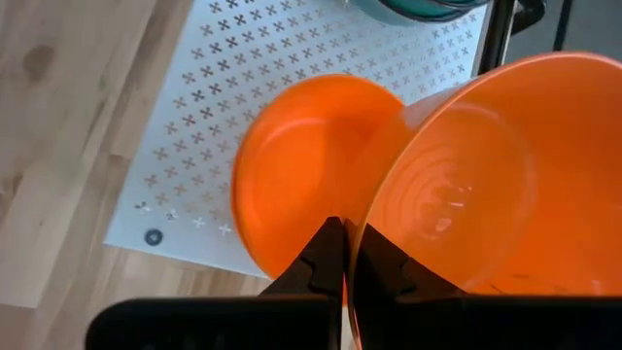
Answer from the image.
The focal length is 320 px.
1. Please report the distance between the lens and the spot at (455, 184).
approximately 13.9 cm
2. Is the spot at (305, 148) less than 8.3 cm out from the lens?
no
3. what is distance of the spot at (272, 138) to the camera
approximately 16.5 cm
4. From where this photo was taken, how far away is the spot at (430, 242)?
approximately 14.3 cm
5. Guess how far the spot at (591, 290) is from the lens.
approximately 12.9 cm
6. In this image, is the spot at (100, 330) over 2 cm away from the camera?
yes
